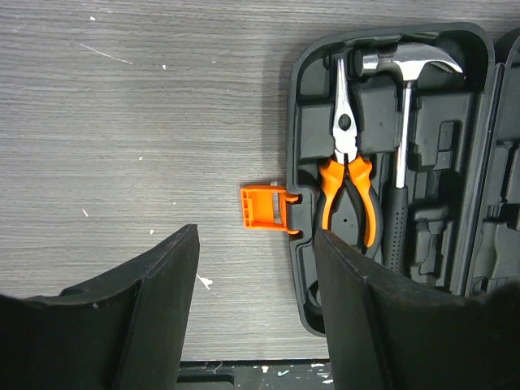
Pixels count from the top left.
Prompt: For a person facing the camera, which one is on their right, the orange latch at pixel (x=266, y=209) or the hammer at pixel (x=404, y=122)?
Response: the orange latch

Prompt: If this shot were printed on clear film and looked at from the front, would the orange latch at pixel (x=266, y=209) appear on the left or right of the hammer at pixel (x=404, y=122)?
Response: left

